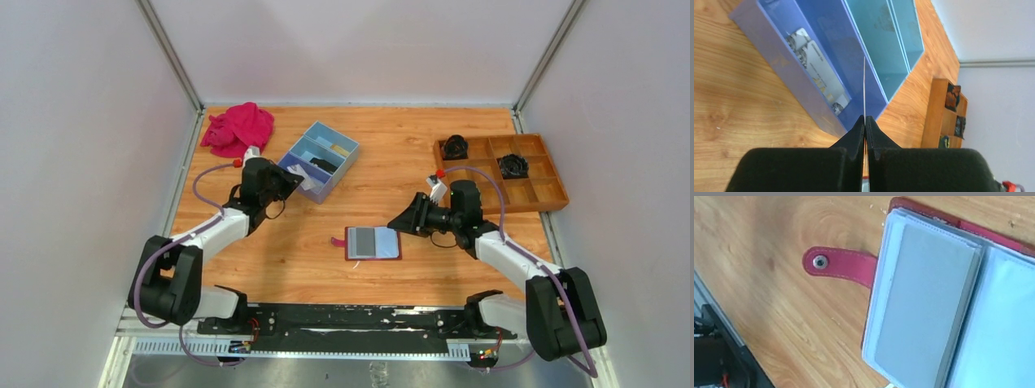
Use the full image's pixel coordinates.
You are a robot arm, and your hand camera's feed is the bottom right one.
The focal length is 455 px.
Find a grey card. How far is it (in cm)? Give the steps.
Position in the image: (925, 308)
Edge pixels: (897, 385), (943, 230)
Span in the image = sqrt((943 - 897)^2 + (385 - 230)^2) = 162 px
Actual span ≈ 8.9 cm
Depth = focal length * actual span / span in the image = 455 * 8.9 / 162 = 25.0 cm
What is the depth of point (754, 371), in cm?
51.0
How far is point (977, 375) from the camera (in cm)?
21.8
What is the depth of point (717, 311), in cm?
61.6
